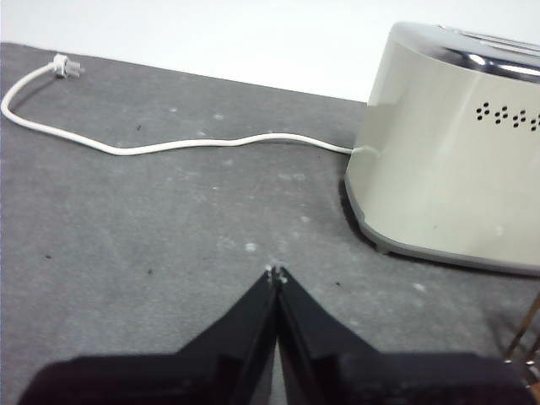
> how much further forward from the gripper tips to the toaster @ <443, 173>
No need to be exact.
17 centimetres
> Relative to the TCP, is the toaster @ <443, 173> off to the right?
yes
